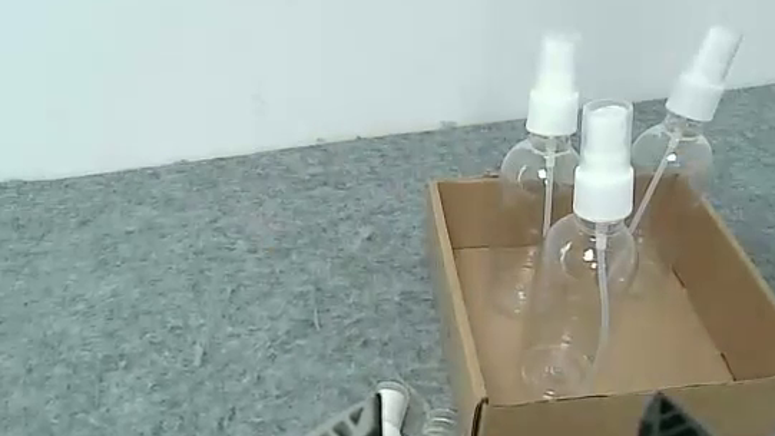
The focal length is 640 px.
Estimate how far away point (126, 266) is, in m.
0.382
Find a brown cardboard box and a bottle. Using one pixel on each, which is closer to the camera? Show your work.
Brown cardboard box: at (708, 336), depth ≈ 36.3 cm
Bottle: at (588, 261), depth ≈ 26.7 cm
Depths: 26.7 < 36.3
Answer: bottle
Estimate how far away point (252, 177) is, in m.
0.451
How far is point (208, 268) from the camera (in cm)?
38.3
